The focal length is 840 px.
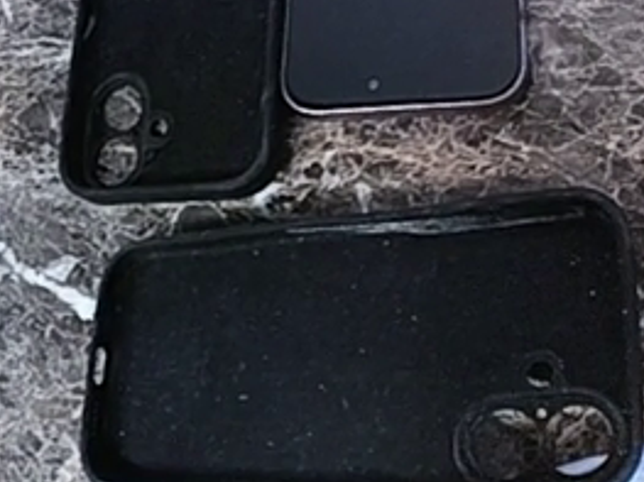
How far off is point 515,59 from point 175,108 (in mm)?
106

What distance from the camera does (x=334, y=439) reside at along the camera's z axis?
0.211 m

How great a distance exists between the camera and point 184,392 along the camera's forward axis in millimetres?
231

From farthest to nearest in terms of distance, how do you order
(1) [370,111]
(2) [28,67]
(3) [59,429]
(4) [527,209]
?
(2) [28,67] → (3) [59,429] → (1) [370,111] → (4) [527,209]

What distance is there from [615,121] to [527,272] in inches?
1.98

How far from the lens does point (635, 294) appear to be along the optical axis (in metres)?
0.187

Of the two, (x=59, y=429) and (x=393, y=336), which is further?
(x=59, y=429)

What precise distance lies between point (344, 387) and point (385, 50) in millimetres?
93

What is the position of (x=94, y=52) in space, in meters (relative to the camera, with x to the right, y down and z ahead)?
(-0.077, -0.064, 0.272)

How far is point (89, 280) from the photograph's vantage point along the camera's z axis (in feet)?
0.855

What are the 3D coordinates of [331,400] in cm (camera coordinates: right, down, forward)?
(0.3, 4.1, 21.4)

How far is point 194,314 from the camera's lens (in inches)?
9.34

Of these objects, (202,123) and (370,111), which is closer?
(370,111)

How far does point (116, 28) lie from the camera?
0.892ft

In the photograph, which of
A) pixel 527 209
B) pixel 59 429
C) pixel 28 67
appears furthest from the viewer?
pixel 28 67

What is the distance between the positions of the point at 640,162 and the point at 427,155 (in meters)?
0.059

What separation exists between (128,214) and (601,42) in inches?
5.99

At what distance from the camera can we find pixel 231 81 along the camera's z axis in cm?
25.2

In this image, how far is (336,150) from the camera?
0.794ft

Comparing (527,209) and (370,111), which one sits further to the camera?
(370,111)

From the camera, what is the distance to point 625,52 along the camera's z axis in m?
0.220

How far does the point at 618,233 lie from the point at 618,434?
0.154ft

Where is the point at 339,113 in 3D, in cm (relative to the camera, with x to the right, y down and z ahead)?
(0.5, -3.5, 23.3)
